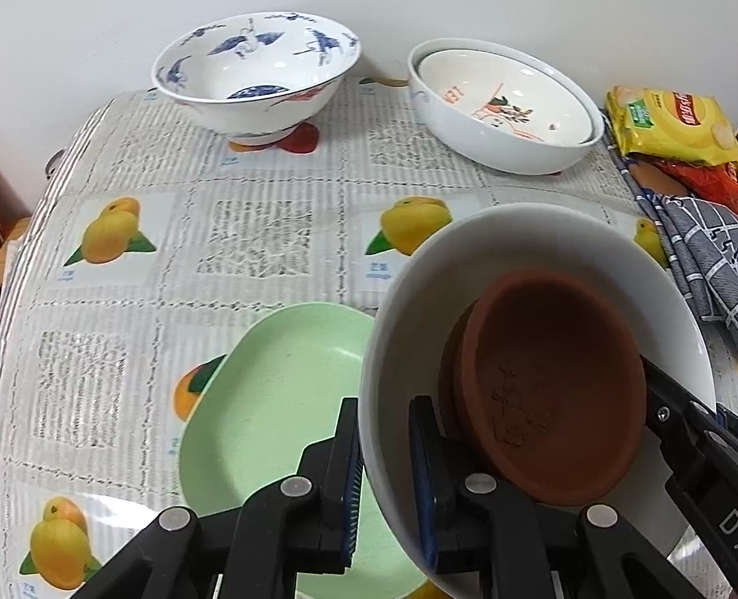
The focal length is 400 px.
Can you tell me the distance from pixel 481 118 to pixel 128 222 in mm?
342

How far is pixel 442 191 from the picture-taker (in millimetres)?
320

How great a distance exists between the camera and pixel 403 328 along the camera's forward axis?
103mm

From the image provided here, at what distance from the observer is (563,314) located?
11.9 cm

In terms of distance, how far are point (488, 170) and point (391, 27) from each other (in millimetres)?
195

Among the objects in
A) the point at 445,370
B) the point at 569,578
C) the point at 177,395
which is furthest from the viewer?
the point at 177,395

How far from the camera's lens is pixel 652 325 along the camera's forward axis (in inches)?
4.65

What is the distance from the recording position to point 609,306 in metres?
0.11

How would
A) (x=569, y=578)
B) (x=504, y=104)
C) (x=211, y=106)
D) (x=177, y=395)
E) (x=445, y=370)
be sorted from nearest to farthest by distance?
(x=569, y=578) < (x=445, y=370) < (x=177, y=395) < (x=211, y=106) < (x=504, y=104)

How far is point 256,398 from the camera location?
0.21 metres

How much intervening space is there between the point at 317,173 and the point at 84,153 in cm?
25.5

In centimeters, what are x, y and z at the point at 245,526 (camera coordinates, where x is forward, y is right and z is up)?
(6.2, -2.3, -4.1)

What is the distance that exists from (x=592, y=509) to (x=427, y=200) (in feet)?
0.91

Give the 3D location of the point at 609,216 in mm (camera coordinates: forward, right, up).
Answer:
(324, 229, 81)

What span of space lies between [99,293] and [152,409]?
0.10 m

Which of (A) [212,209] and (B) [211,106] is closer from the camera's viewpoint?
(B) [211,106]

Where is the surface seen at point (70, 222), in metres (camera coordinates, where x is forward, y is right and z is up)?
(0.271, -0.261, 0.068)

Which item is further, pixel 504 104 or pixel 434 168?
pixel 504 104

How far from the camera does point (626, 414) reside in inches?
4.10

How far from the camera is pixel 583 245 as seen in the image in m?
0.12

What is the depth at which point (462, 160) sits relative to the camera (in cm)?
34.8

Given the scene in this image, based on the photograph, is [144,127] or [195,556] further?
[144,127]

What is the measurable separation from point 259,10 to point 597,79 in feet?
1.38
